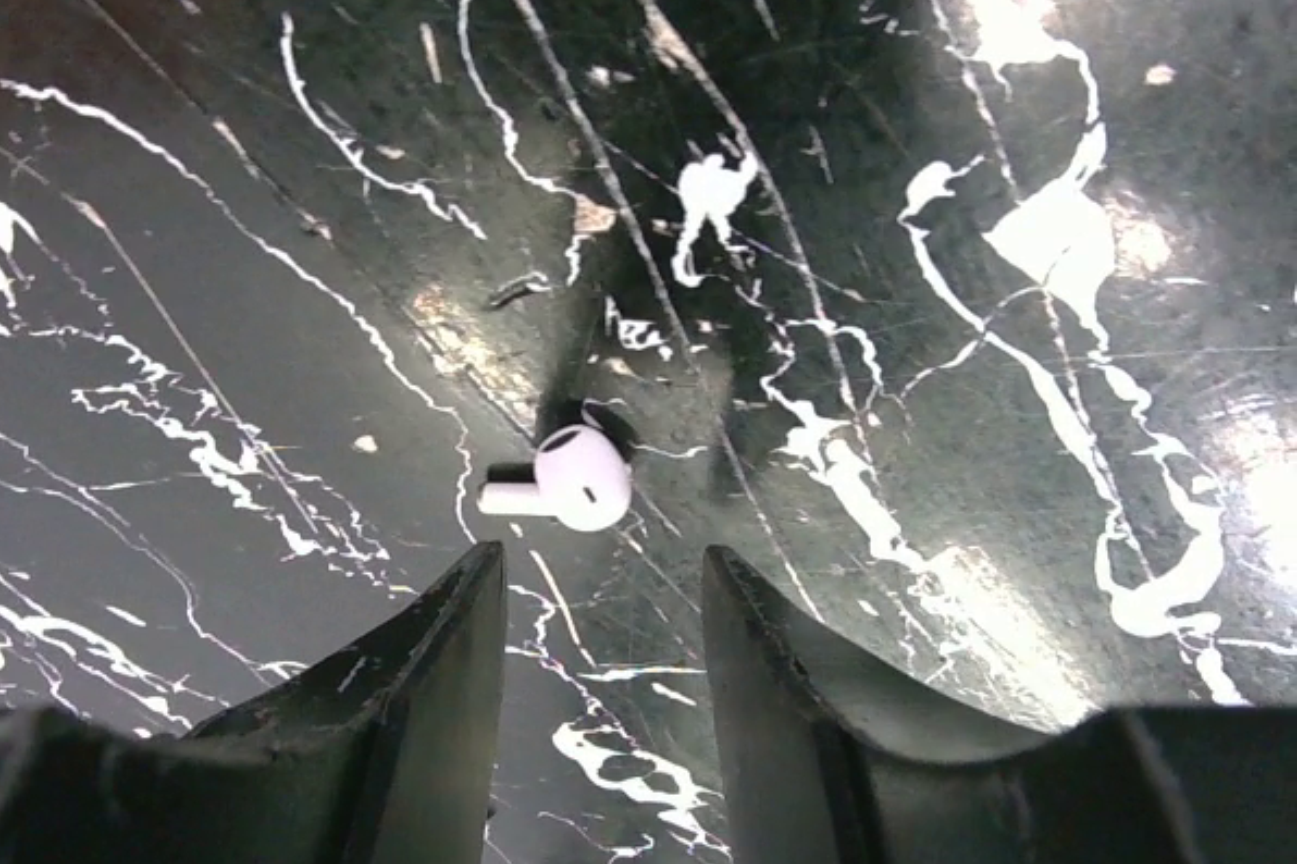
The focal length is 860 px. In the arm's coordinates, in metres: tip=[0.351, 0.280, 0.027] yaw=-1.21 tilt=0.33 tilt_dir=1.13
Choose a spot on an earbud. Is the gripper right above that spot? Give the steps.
Earbud: at (579, 488)
Spot straight below the gripper: (620, 504)
Offset right in the image ~ -0.004 m
Offset up in the image ~ 0.013 m
Image right, in the arm's axes = (cos(yaw), sin(yaw)) = (cos(-1.21), sin(-1.21)) = (0.353, -0.936)
Image up, in the arm's axes = (-sin(yaw), cos(yaw)) = (0.936, 0.353)
Move = offset right * image right + offset up * image up = -0.004 * (0.353, -0.936) + 0.013 * (0.936, 0.353) = (0.011, 0.008) m
Goal = tip + move = (0.351, 0.280) + (0.011, 0.008) = (0.362, 0.288) m
Length of the move = sqrt(0.011**2 + 0.008**2) = 0.014 m
Lined up (within 0.02 m)? 0.014 < 0.02, so yes
